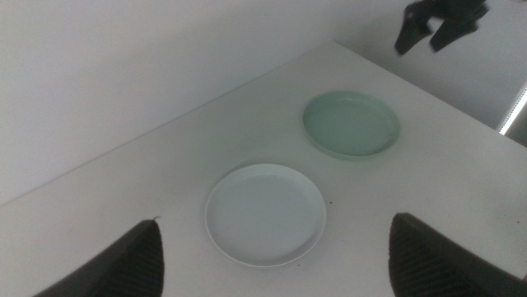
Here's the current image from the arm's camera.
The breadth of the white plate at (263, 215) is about nineteen centimetres.
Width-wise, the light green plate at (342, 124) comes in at eighteen centimetres.
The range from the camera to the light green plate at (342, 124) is seventy-five centimetres.
